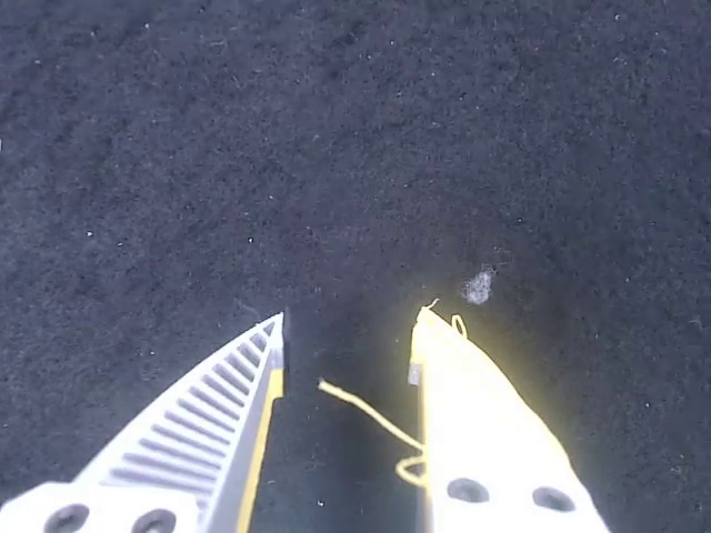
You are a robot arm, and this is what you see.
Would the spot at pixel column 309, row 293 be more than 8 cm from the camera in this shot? Yes
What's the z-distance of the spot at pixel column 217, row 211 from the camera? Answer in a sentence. Looking through the camera, the spot at pixel column 217, row 211 is about 15.3 cm away.
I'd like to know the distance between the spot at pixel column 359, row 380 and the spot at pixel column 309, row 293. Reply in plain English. Straight-line distance, the spot at pixel column 359, row 380 to the spot at pixel column 309, row 293: 3.2 cm.
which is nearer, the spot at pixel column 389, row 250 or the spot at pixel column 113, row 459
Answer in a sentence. The spot at pixel column 389, row 250 and the spot at pixel column 113, row 459 differ in depth, and the closer of them is the spot at pixel column 113, row 459.
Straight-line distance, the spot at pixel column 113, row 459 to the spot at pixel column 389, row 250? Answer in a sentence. The distance separating the spot at pixel column 113, row 459 and the spot at pixel column 389, row 250 is roughly 10.1 cm.
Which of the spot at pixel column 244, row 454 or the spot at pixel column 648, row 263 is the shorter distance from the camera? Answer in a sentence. In this photo, of the spot at pixel column 244, row 454 and the spot at pixel column 648, row 263, the one closer to the camera is the spot at pixel column 244, row 454.
